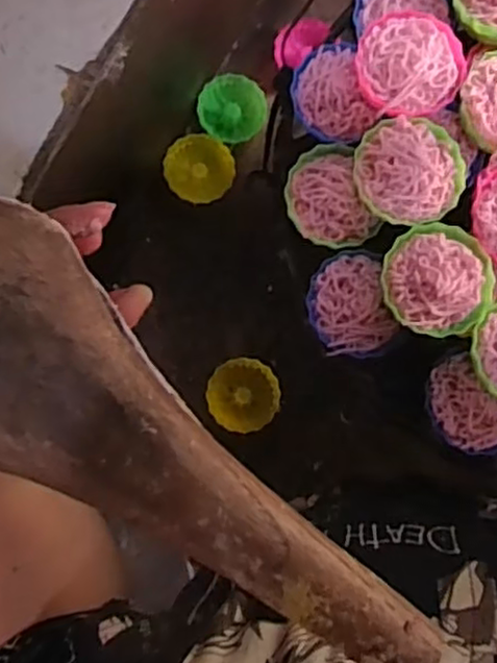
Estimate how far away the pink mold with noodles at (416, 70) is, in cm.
40.0
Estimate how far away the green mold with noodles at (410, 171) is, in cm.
39.3
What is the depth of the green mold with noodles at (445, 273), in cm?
38.4
